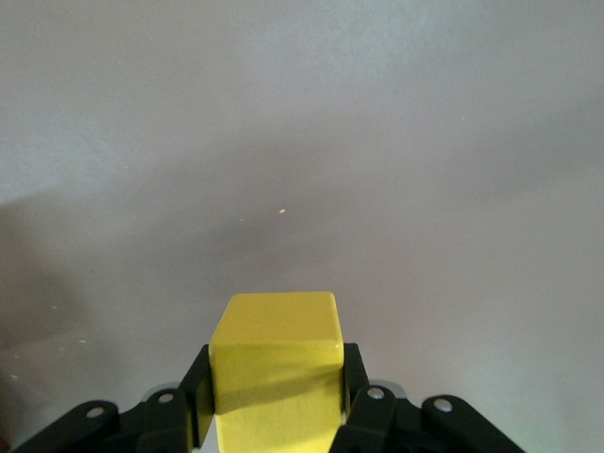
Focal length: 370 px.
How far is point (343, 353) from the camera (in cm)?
13.3
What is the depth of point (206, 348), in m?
0.149
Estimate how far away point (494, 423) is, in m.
0.491
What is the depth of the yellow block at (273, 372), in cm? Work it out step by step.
Physical span ≈ 4.8 cm
Edge pixels: (211, 372), (343, 372)
Apparent span = 343 − 211 = 132 px
Distance = focal length × physical span ÷ apparent span = 370 × 4.8 ÷ 132 = 13.5 cm
